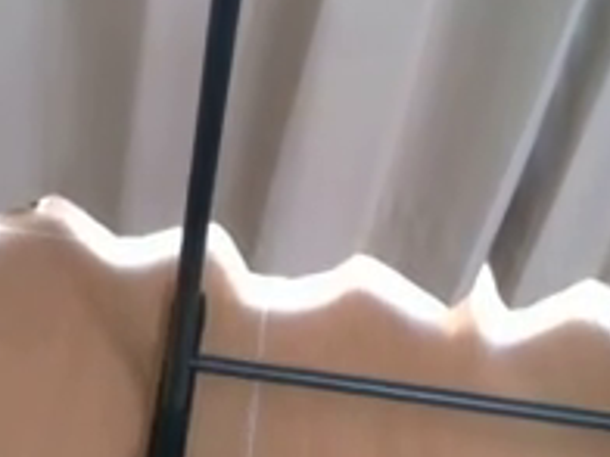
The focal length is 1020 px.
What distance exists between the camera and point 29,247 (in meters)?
1.246

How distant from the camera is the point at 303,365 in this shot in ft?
3.769

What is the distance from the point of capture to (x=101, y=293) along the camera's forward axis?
119.4 cm

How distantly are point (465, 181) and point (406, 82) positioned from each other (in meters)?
0.127

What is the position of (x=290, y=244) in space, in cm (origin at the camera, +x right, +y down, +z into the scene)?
(-2.0, 1.9, 118.8)

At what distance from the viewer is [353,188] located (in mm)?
1173

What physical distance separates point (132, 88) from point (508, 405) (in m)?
0.534

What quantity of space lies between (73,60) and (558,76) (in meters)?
0.505

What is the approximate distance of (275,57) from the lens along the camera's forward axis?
106.5 centimetres

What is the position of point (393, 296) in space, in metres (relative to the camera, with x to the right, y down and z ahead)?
(0.103, 0.084, 1.261)

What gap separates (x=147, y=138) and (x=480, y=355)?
0.458 m

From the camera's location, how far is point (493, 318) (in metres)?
1.257

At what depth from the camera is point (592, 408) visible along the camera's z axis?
116.8 cm

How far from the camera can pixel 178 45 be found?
42.28 inches

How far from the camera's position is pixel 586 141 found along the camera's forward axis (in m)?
1.092

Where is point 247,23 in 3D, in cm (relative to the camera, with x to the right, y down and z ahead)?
(-6.2, -20.6, 105.9)

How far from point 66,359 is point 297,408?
258mm

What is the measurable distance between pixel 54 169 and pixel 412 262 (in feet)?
1.451
